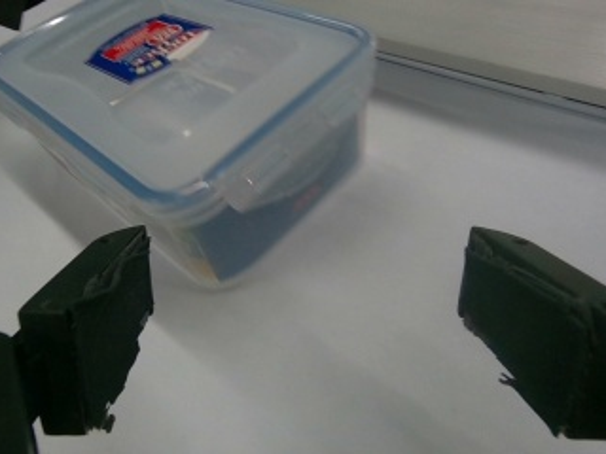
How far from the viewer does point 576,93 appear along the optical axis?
0.730ft

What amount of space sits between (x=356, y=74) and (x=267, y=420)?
14.2 cm

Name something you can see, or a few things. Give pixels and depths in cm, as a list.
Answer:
- lid clip (258,176): 14.9 cm

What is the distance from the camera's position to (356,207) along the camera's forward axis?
0.687 ft

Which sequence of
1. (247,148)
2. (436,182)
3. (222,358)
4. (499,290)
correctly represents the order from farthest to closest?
(436,182) → (222,358) → (247,148) → (499,290)

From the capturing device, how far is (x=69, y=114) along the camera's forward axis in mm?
170

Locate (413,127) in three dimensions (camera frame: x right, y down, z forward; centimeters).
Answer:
(6.2, -5.6, 23.8)

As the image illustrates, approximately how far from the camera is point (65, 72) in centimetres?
19.0

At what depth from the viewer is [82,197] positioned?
0.237 metres

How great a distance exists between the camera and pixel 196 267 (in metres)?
0.176

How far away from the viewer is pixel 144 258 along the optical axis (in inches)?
3.37

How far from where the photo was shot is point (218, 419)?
0.511ft

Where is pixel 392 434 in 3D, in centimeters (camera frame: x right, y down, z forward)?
(3.1, 7.3, 14.7)

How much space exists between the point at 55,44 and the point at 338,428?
229mm

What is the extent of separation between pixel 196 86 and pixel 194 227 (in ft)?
0.210

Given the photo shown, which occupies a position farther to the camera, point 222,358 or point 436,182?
point 436,182

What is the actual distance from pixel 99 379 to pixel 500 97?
24.9cm

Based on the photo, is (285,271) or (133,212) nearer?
(133,212)
